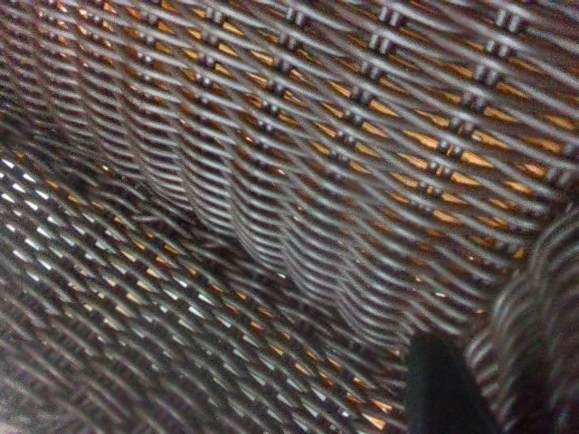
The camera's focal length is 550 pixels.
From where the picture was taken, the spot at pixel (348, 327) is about two hundred seventeen millimetres away.
